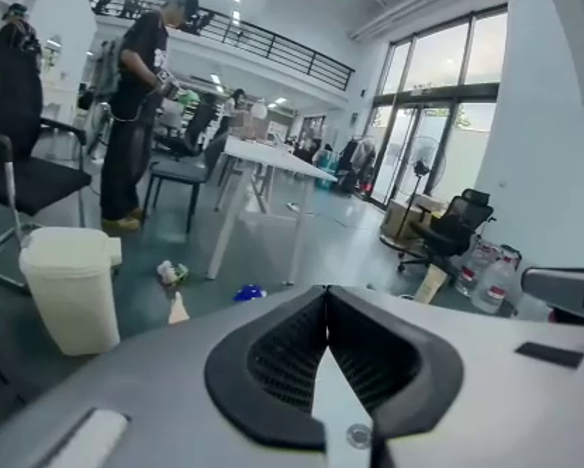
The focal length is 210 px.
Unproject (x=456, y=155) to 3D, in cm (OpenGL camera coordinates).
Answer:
(260.9, 112.9, -260.9)

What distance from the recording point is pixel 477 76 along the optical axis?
1.991 m

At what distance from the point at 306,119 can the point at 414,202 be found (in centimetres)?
528.3

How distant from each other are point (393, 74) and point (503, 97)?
3219mm

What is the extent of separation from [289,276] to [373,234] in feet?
5.771

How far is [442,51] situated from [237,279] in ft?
16.626

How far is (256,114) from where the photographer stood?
1558mm

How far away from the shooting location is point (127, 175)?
3.829 feet

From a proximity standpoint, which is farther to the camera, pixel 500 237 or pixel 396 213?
pixel 396 213

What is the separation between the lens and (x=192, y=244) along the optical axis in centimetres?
143.9

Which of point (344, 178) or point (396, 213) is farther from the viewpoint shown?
point (344, 178)

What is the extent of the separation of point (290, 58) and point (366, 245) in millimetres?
5328

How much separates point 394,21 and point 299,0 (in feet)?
8.701

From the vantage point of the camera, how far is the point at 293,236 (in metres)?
2.063

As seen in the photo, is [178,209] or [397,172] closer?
[178,209]

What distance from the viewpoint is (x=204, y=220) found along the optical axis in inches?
70.59

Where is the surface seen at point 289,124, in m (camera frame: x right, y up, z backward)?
(-0.173, 3.840, -6.880)

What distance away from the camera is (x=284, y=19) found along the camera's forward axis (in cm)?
383.5

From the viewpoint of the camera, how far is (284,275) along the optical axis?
4.778 ft

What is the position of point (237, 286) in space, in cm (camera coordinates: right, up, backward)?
(-30.9, -30.2, -122.7)

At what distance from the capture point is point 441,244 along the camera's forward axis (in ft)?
5.603

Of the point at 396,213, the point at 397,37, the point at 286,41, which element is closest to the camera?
the point at 396,213

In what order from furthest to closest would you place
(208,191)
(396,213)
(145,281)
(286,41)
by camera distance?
(286,41)
(396,213)
(208,191)
(145,281)
